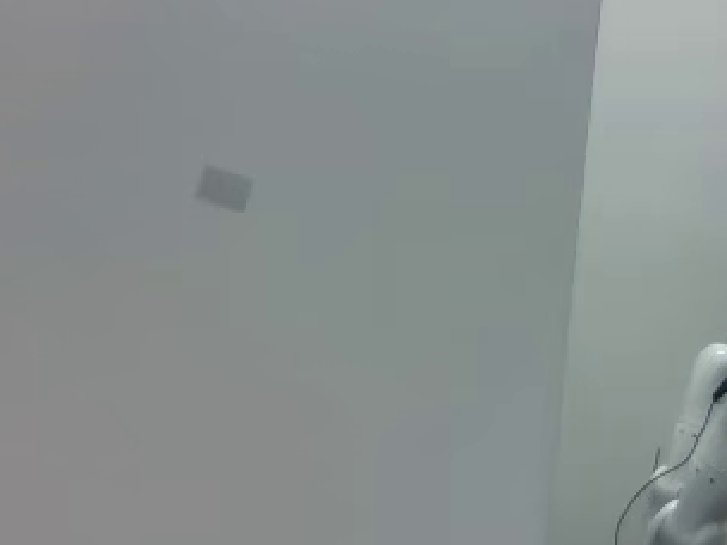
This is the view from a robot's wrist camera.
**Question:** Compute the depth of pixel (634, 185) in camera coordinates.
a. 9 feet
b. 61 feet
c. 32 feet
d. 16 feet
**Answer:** a.

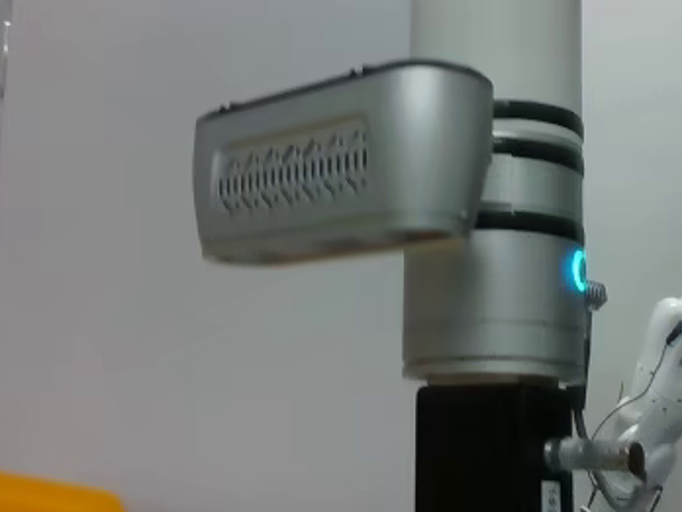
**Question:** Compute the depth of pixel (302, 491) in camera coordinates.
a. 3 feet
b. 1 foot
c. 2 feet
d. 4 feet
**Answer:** a.

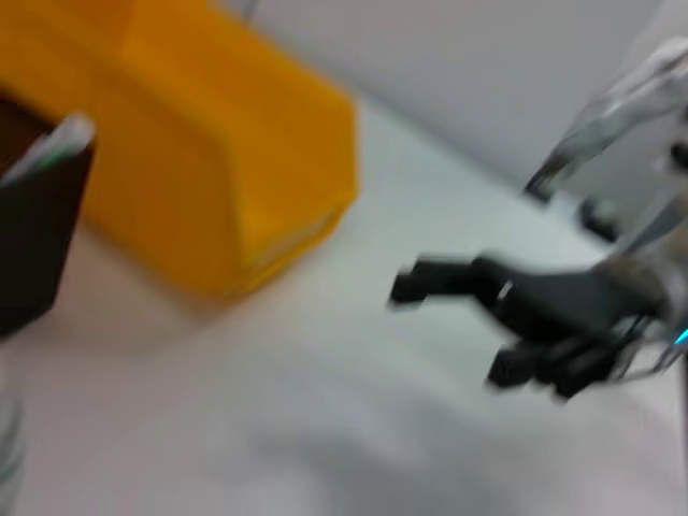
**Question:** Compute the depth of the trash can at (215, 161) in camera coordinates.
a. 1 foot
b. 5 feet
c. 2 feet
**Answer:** a.

